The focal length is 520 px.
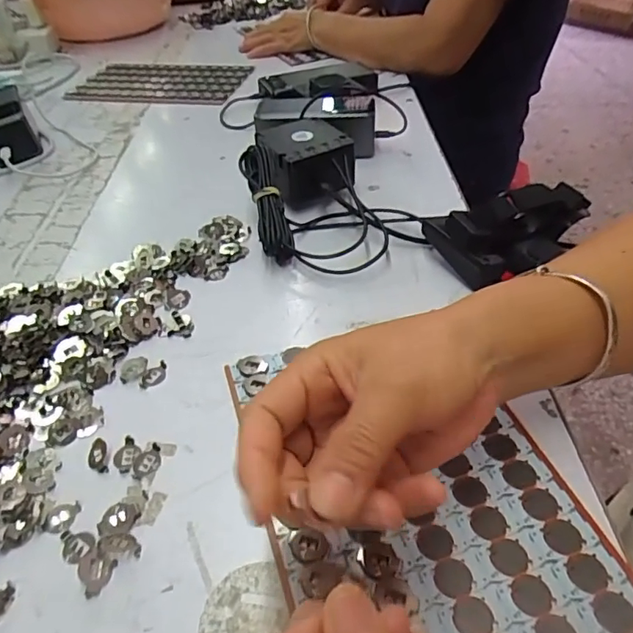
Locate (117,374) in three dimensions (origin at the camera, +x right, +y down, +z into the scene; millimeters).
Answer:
(-136, 39, 353)

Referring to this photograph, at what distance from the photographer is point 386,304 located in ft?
1.291

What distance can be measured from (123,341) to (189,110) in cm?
45.3

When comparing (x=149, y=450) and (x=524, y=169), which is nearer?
(x=149, y=450)

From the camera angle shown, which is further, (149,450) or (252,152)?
(252,152)

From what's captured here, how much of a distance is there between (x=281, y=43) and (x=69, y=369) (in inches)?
28.19

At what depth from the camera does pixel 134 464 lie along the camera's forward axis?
0.993 ft

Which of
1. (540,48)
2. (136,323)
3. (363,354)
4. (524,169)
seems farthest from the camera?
(524,169)

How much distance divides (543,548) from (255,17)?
113.2 centimetres

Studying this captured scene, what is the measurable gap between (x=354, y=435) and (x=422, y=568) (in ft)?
0.329

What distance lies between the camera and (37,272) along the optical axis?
1.471ft

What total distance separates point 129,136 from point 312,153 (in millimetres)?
312

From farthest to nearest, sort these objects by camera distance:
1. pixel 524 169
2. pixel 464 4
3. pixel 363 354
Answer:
1. pixel 524 169
2. pixel 464 4
3. pixel 363 354

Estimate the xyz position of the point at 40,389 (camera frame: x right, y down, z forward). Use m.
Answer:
(-0.185, 0.049, 0.345)

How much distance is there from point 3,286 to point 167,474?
255 mm

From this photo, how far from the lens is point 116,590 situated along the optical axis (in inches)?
9.92

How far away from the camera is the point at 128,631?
23.9 cm

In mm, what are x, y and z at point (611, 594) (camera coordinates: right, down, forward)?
(135, 127, 240)

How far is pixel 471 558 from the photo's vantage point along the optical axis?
25.5 centimetres

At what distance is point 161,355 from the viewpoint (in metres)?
0.366

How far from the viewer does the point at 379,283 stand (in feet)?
1.341

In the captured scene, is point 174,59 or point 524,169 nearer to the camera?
point 174,59

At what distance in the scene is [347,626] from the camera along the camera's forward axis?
0.161 metres
